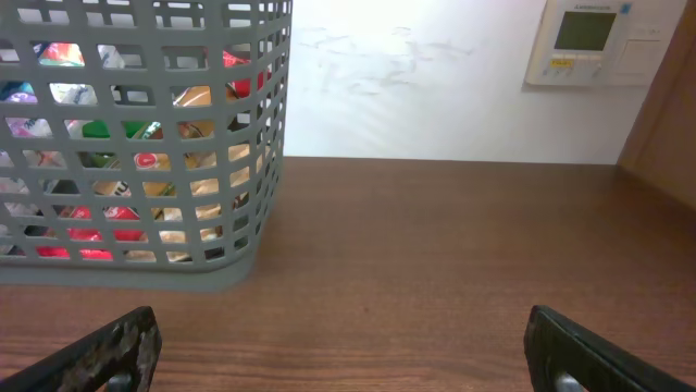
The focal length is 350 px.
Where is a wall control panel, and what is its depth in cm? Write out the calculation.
Position in the image: (593, 43)
Endpoints: (535, 43), (668, 43)
Size in pixels = 668 - 535 = 133 px
Actual size ~ 21.1 cm
Distance = focal length * actual size / size in pixels = 350 * 21.1 / 133 = 55.5 cm
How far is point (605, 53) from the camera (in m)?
0.55
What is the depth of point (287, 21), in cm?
34.9
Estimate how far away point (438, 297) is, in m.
0.34
